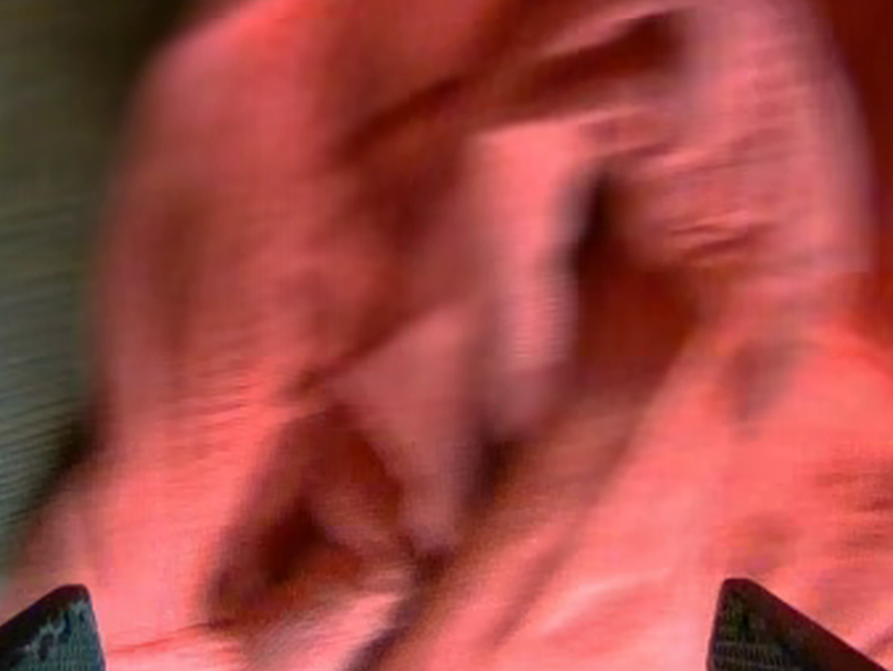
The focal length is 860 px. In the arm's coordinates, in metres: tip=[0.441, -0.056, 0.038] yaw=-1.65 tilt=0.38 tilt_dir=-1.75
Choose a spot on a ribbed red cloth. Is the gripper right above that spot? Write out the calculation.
Ribbed red cloth: pixel (471, 434)
Where the gripper would land: (295, 412)
Gap right in the picture ≈ 0.028 m
Gap up in the picture ≈ -0.007 m
Picture right, in the arm's axes = (cos(yaw), sin(yaw)) = (cos(-1.65), sin(-1.65)) = (-0.079, -0.997)
Picture up, in the arm's axes = (-sin(yaw), cos(yaw)) = (0.997, -0.079)
Move = gap right * picture right + gap up * picture up = 0.028 * (-0.079, -0.997) + (-0.007) * (0.997, -0.079) = (-0.009, -0.027) m
Goal = tip + move = (0.441, -0.056) + (-0.009, -0.027) = (0.432, -0.083) m
Length of the move = sqrt((-0.009)^2 + (-0.027)^2) = 0.028 m
Lined up (within 0.02 m)? 0.028 >= 0.02, so no
